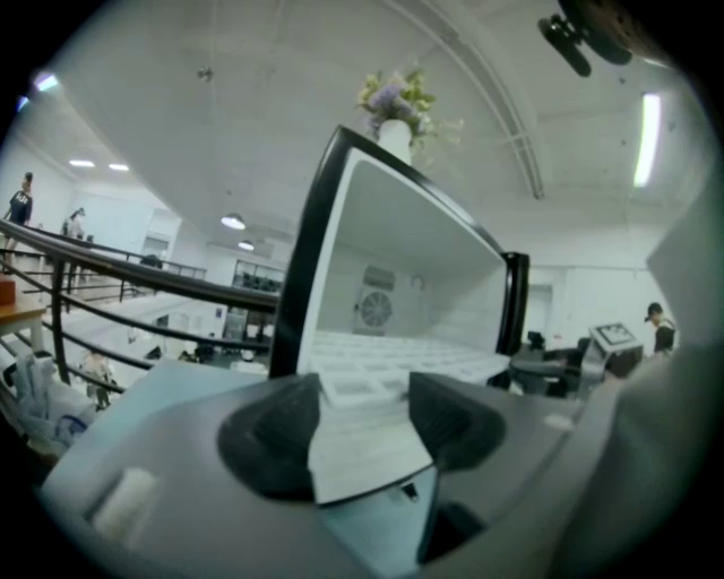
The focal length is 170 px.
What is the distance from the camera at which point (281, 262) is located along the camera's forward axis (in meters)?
4.430

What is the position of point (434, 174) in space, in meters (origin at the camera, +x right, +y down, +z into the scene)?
(1.209, -1.978, 2.433)

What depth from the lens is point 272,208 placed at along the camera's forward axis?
11.381ft

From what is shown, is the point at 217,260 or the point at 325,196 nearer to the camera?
the point at 325,196

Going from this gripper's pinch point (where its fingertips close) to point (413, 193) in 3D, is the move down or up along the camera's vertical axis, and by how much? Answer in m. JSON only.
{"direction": "up", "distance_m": 0.166}

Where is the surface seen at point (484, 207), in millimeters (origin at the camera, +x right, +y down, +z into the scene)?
(2362, -1635, 2715)

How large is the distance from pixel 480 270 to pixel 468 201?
11.490ft

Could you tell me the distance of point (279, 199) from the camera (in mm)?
3218

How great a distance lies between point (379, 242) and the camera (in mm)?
319

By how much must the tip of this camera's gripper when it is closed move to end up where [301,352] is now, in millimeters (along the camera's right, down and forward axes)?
(-55, -7, 12)

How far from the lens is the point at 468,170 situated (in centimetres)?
214.6

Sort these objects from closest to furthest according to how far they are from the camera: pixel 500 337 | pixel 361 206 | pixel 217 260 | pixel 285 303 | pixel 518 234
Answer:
pixel 285 303 → pixel 361 206 → pixel 500 337 → pixel 518 234 → pixel 217 260

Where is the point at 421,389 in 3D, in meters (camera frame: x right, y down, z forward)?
(0.030, 0.051, 0.079)

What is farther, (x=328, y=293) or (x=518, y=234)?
(x=518, y=234)

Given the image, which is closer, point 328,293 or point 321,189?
point 321,189

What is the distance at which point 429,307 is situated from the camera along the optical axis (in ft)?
1.495

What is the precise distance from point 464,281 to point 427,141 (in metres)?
0.376

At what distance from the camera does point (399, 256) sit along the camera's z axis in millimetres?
372

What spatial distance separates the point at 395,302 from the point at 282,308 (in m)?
0.332

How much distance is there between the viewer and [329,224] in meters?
0.129

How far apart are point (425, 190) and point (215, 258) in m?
5.439

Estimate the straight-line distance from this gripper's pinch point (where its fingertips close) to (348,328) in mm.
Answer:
257

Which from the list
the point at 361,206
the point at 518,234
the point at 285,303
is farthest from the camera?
the point at 518,234

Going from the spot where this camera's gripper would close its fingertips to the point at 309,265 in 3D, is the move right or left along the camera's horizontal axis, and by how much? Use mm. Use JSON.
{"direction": "left", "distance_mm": 48}

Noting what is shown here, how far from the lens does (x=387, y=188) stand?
174 millimetres

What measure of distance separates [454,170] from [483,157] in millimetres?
516

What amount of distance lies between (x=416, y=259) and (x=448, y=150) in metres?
2.780
